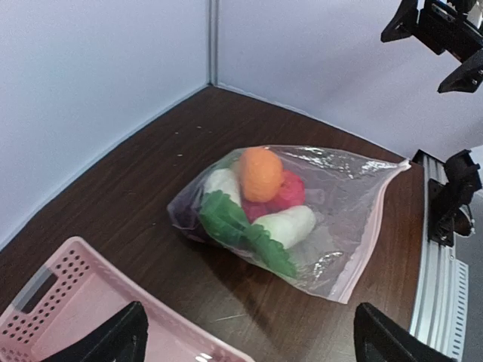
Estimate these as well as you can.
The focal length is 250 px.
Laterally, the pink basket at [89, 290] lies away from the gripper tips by 9.7 inches to the left.
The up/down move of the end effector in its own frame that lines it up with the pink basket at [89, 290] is 7.4 inches down.
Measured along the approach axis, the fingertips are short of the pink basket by 6.3 inches.
